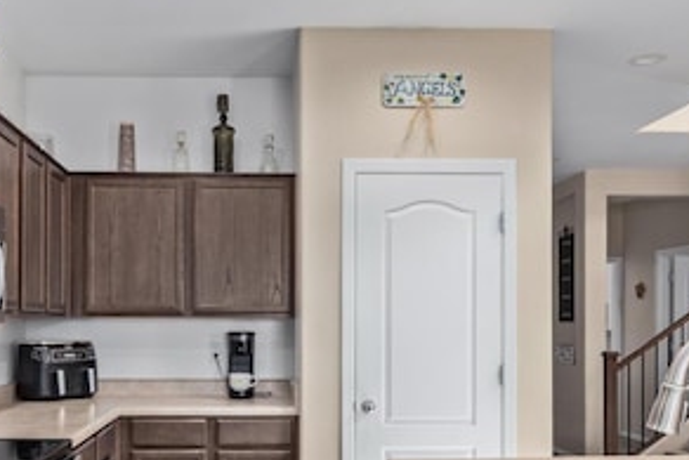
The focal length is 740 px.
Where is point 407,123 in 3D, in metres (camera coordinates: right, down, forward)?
(0.29, -0.50, 3.75)

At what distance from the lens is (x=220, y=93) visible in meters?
4.34

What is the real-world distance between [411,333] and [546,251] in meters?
0.78

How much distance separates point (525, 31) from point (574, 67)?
75 centimetres

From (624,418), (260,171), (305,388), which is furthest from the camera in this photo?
(624,418)

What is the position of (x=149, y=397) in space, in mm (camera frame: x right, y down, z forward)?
(-1060, 909, 3881)

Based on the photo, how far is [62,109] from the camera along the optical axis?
4.26 m

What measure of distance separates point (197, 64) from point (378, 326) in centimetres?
176

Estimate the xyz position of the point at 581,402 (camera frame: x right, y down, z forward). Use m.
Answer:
(2.24, 1.66, 7.21)

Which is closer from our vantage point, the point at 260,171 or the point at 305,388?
the point at 305,388

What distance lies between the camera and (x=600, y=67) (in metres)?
4.47

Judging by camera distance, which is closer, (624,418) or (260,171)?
(260,171)

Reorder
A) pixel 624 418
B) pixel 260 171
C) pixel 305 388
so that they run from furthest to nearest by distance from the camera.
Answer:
pixel 624 418 → pixel 260 171 → pixel 305 388

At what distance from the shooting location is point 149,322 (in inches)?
163

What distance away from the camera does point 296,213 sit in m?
3.94

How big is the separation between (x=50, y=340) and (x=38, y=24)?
5.50 feet

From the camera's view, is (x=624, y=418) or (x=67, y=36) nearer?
(x=67, y=36)

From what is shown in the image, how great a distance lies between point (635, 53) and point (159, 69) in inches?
100

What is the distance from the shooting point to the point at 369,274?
362cm

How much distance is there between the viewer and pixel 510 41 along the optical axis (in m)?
3.84

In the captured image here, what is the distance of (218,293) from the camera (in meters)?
3.91

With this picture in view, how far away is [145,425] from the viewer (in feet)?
11.4

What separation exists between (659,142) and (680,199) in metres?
1.86
